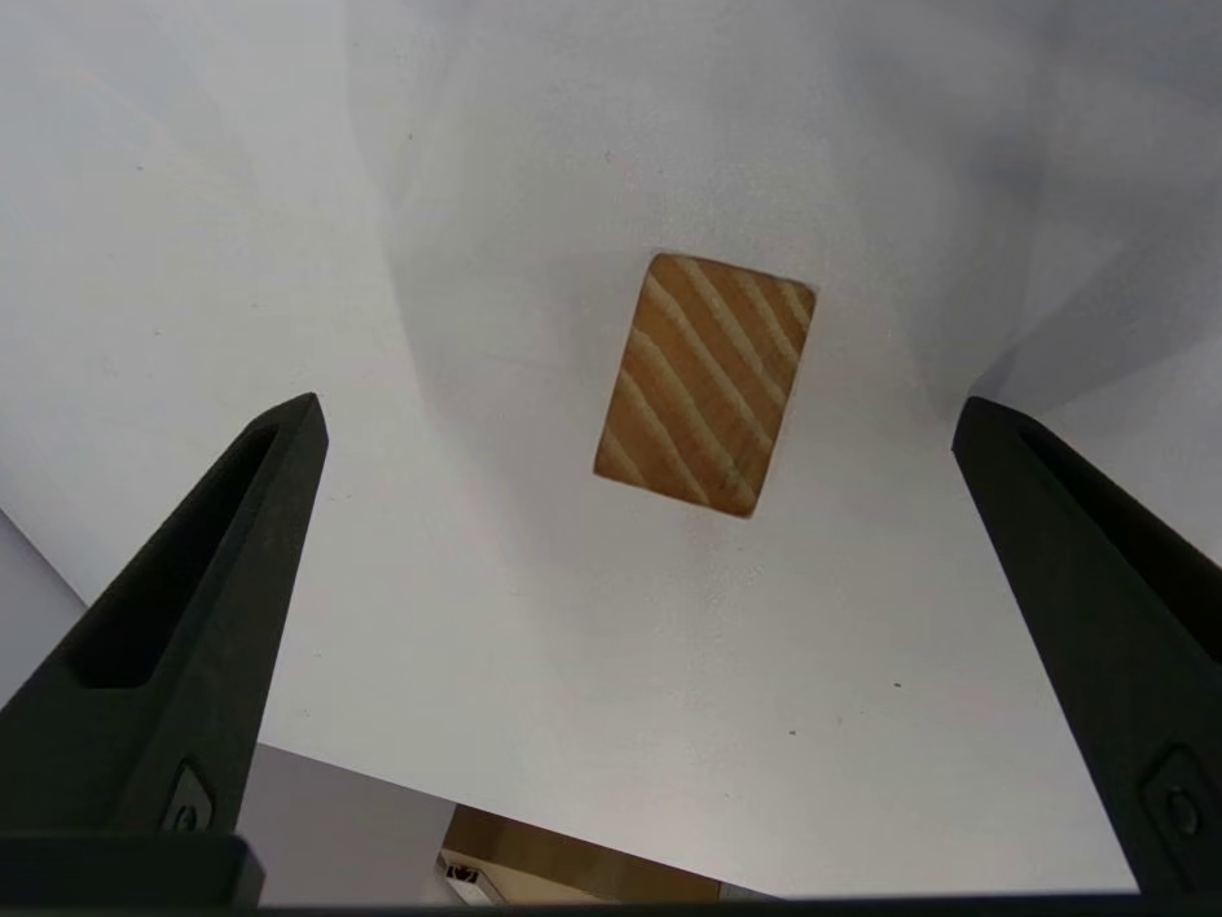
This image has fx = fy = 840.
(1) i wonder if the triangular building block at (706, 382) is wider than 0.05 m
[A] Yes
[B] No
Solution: [B]
